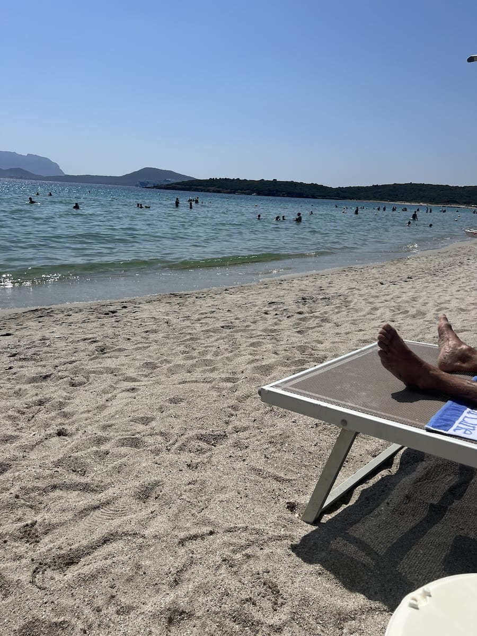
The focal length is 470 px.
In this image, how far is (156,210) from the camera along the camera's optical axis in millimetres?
36281

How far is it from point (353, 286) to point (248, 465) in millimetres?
6218

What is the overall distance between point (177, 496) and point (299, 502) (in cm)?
59

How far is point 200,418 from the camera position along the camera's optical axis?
3.08 meters

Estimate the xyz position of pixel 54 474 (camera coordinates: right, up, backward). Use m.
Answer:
(-0.96, -0.82, -2.47)

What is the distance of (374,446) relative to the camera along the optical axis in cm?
286

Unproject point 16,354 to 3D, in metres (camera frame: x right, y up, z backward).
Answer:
(-2.10, -0.34, -4.46)

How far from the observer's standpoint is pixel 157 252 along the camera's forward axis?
13367mm

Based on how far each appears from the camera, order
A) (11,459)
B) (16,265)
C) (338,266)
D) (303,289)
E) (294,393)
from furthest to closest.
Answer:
(338,266)
(16,265)
(303,289)
(11,459)
(294,393)

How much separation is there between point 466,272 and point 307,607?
9.84 m

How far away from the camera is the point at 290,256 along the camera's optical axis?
1416 cm

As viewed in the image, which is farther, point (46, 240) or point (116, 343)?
point (46, 240)

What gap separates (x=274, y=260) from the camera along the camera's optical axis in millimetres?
13344

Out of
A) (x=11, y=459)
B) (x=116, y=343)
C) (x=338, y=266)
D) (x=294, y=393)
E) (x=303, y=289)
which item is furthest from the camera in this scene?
(x=338, y=266)

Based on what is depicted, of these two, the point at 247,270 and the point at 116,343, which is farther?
the point at 247,270

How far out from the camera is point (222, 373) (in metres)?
3.83

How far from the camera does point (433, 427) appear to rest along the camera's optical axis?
5.73 ft

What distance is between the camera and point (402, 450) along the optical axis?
9.28 feet

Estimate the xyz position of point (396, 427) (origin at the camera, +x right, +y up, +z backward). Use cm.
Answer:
(59, -41, -176)

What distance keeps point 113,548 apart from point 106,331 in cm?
352

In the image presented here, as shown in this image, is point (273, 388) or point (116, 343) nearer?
point (273, 388)

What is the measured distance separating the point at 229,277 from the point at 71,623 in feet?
29.4

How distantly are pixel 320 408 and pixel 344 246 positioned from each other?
16351 millimetres
